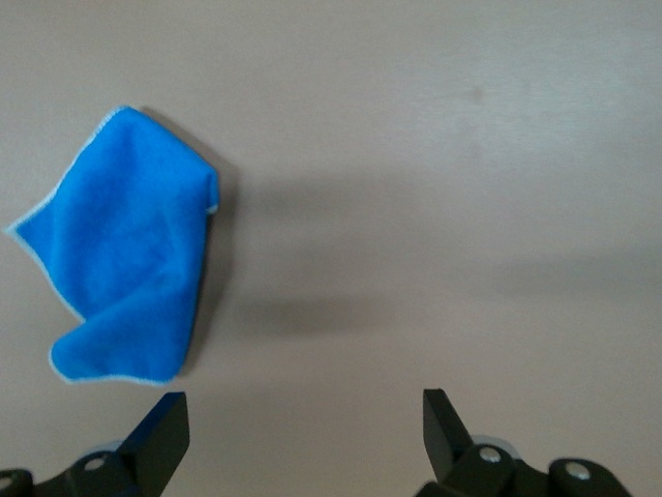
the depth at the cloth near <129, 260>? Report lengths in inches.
It's 13.4 in away.
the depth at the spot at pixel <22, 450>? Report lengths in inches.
It's 16.2 in away.
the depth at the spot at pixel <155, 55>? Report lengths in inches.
It's 11.7 in away.
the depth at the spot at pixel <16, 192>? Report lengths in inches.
It's 13.5 in away.
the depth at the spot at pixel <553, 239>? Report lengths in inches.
It's 11.4 in away.
